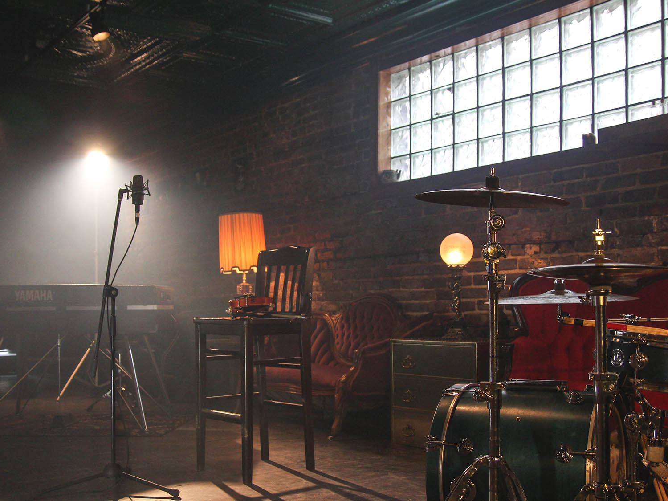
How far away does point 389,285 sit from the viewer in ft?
17.6

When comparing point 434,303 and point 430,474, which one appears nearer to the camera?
point 430,474

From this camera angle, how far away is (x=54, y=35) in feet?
20.3

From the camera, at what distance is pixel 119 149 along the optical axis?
9495 mm

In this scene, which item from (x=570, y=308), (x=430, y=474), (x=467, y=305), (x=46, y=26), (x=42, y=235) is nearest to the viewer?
(x=430, y=474)

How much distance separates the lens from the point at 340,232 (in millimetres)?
5869

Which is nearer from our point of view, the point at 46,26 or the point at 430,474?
the point at 430,474

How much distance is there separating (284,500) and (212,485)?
49 centimetres

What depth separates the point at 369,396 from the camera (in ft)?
15.3

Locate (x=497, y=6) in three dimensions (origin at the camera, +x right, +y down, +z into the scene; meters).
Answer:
(1.17, -1.75, 4.68)

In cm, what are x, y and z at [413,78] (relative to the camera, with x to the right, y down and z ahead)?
(66, -142, 541)

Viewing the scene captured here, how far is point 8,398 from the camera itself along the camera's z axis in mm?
6764

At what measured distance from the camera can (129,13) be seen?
220 inches

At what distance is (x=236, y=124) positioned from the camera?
23.6ft

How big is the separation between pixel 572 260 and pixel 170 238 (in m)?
5.47

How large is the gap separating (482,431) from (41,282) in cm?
925

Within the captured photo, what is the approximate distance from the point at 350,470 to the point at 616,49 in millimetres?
3086

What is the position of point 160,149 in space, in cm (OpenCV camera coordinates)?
(-227, -133, 855)

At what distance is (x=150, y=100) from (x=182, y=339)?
3.10m

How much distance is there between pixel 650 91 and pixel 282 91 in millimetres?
3589

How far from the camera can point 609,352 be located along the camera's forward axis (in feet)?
8.92

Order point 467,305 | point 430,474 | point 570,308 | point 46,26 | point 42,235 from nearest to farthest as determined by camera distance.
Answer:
point 430,474 → point 570,308 → point 467,305 → point 46,26 → point 42,235
